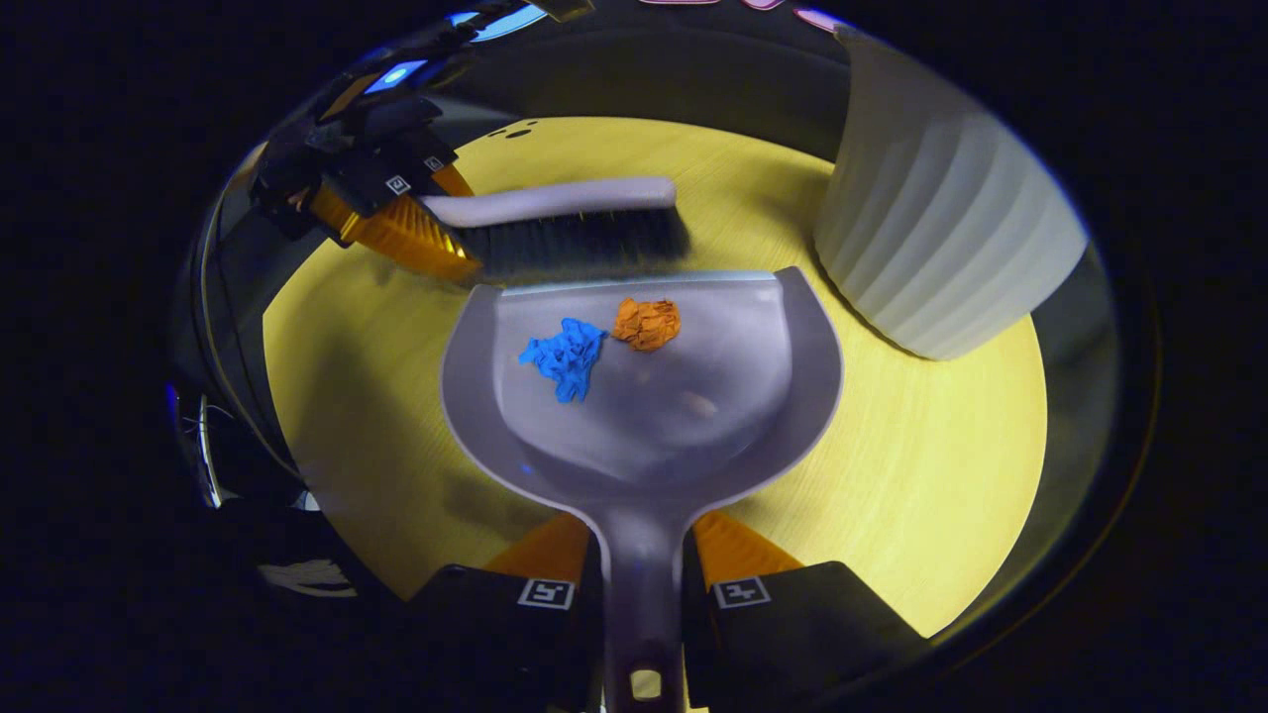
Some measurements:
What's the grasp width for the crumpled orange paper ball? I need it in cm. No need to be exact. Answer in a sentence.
I'd say 4 cm.

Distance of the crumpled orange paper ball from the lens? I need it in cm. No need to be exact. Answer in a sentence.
The camera is 17 cm from the crumpled orange paper ball.

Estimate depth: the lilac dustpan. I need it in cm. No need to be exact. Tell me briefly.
Approximately 15 cm.

